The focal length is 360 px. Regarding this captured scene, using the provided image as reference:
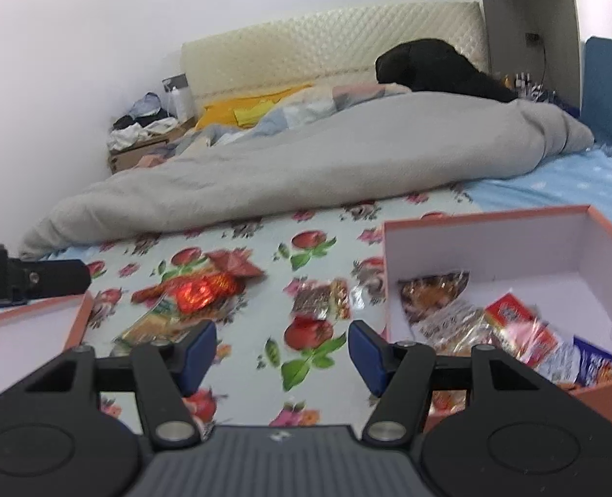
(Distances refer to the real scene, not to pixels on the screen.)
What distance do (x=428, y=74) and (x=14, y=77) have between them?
5.773 ft

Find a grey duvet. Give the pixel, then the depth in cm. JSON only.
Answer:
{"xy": [325, 169], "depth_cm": 79.0}

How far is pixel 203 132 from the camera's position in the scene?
1.372 metres

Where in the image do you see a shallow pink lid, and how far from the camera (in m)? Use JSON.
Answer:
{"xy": [9, 349], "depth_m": 0.516}

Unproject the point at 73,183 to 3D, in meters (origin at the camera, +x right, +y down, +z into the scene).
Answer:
(-1.175, -0.328, 1.537)

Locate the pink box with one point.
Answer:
[607,242]

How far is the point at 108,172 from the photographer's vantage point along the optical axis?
72.95 inches

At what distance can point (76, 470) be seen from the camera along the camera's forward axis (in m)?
0.040

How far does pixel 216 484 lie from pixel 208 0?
239.3 centimetres

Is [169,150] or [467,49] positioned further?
[467,49]

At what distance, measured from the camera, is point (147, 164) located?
50.41 inches

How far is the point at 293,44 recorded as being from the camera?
183.4 cm

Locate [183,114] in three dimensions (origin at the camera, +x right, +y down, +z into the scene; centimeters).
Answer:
(-76.0, -84.2, 205.8)

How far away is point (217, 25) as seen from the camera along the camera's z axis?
1856mm

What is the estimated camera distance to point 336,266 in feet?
2.029

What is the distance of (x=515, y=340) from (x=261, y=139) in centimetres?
93.4

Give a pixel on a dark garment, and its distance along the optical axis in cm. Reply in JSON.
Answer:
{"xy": [437, 62], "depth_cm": 114.3}

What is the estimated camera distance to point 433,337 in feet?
1.385

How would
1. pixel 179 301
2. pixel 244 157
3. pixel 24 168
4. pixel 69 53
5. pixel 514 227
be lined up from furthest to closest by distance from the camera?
pixel 69 53
pixel 24 168
pixel 244 157
pixel 179 301
pixel 514 227

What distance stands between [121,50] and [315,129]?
183.9cm

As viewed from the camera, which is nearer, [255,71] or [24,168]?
[24,168]
